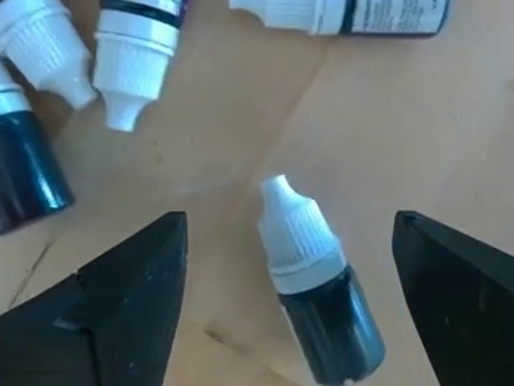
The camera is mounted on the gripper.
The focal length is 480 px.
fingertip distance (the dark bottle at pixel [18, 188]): 2.5 in
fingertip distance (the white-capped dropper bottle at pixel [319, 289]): 0.5 in
